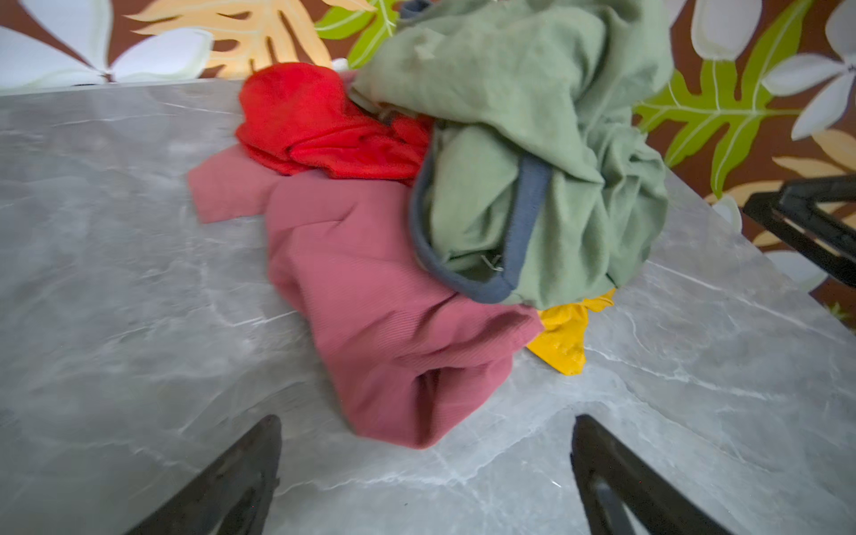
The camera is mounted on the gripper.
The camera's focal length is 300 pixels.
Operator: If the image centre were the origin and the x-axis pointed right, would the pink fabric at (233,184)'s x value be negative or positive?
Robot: negative
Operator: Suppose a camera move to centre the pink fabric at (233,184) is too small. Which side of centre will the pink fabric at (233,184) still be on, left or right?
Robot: left
